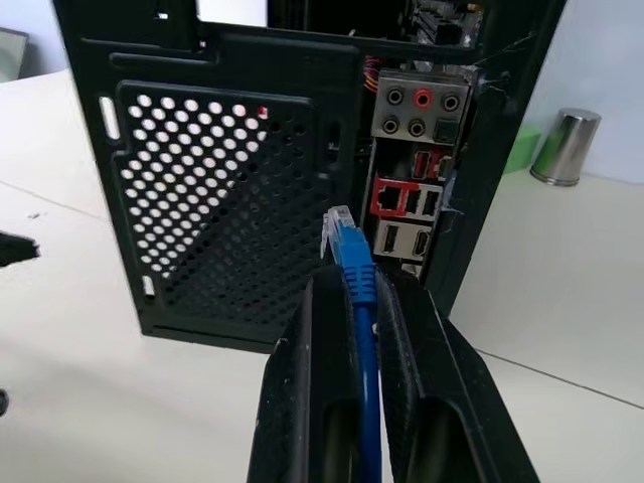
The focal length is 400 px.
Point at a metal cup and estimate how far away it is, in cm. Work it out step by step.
Location: (564, 147)
Edges: (550, 184), (578, 109)
Size in the image = sqrt((578 - 550)^2 + (184 - 109)^2) = 80 px
True size: about 9.3 cm
Depth = focal length * true size / size in the image = 400 * 9.3 / 80 = 46.5 cm
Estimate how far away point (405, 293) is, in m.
0.08
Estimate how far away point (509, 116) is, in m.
0.16
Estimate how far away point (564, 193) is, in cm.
49.1
